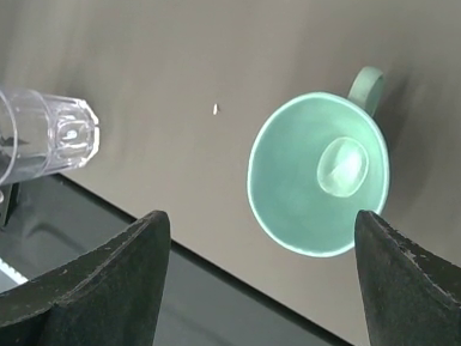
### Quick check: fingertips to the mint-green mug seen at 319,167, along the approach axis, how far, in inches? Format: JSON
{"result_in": 4.9}

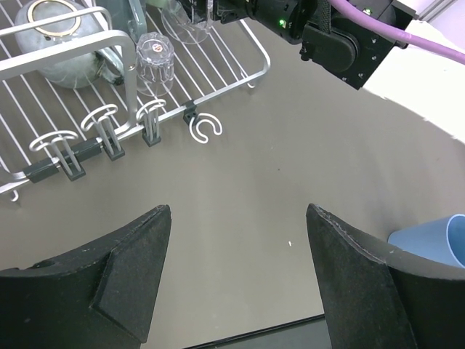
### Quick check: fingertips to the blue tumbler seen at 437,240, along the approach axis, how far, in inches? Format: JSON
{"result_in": 5.1}

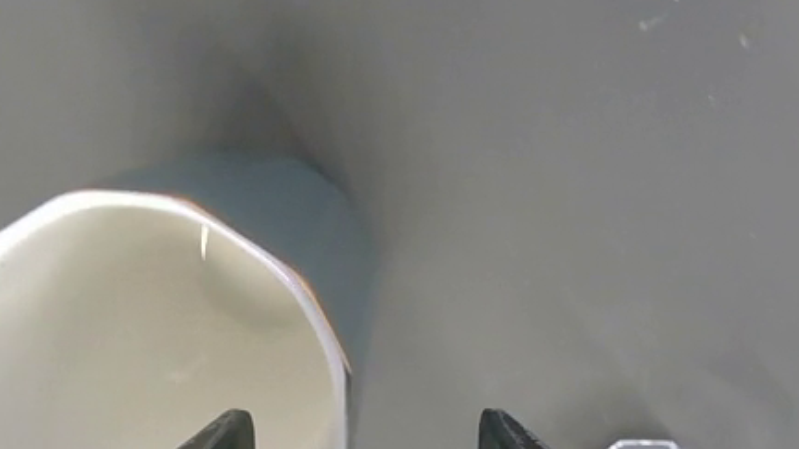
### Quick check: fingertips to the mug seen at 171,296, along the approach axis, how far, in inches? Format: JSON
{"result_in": 3.0}

